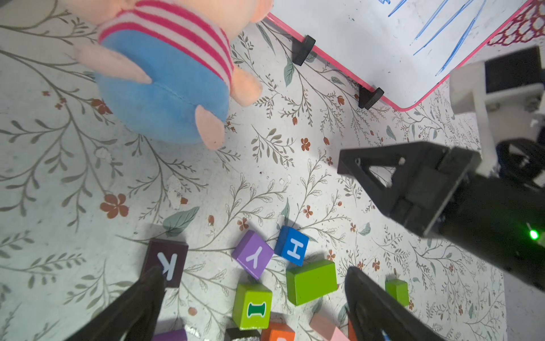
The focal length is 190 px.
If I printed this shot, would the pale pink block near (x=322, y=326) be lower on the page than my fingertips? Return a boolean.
true
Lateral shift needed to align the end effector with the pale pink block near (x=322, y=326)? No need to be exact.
66 millimeters to the right
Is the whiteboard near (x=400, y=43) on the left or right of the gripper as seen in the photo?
right
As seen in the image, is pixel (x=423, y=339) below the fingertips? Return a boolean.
true
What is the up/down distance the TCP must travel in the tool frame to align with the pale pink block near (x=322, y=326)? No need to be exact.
138 millimeters down
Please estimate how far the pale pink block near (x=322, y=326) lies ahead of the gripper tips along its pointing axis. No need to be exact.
46 millimeters
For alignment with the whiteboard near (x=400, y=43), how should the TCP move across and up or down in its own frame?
189 millimeters to the right / 114 millimeters up
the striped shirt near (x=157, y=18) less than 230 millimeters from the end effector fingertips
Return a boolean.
true
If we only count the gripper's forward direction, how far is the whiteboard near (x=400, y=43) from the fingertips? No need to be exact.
236 millimeters
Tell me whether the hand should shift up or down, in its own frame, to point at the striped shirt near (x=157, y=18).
up
